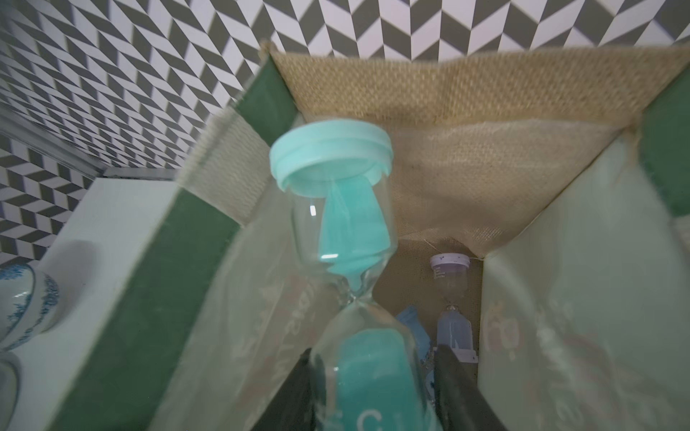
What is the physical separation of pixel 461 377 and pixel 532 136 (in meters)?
0.10

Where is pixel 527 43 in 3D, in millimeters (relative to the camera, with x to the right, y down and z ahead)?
(129, -121, 177)

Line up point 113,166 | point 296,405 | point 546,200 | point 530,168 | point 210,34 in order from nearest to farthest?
point 296,405, point 530,168, point 546,200, point 210,34, point 113,166

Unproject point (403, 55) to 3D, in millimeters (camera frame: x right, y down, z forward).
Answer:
(43, -127, 199)

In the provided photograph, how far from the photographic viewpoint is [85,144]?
0.42 meters

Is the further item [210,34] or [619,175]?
[210,34]

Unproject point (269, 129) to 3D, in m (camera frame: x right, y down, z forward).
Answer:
(-0.035, -0.036, 0.103)

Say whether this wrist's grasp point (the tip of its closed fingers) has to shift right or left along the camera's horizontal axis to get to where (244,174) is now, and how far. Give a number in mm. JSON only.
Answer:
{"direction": "left", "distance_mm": 49}

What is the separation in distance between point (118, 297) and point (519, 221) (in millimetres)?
229

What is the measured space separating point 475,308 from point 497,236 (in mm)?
79

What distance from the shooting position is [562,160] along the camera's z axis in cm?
12.0

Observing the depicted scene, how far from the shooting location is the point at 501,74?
88 mm

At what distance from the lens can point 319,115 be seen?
4.56 inches

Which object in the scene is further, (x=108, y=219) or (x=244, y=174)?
(x=108, y=219)

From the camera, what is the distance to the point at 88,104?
0.33m

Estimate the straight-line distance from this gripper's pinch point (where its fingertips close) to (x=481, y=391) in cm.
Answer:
19.4

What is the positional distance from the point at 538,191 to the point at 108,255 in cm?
56.2

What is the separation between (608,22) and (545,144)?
0.13m

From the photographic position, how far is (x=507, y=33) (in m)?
0.17

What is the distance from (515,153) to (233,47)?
245 mm

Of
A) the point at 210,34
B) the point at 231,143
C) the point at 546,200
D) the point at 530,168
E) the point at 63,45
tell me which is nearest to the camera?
the point at 231,143

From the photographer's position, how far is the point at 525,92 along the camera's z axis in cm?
9.2

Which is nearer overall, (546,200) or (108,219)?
(546,200)

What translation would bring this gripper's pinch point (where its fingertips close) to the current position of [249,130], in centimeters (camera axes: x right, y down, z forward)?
(-4.6, -8.5, 0.2)

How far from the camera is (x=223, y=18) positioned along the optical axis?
0.20m

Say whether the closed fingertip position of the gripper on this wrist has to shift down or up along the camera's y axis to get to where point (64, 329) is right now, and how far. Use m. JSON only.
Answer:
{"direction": "down", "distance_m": 0.093}

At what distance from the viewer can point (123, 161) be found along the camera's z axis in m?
0.45
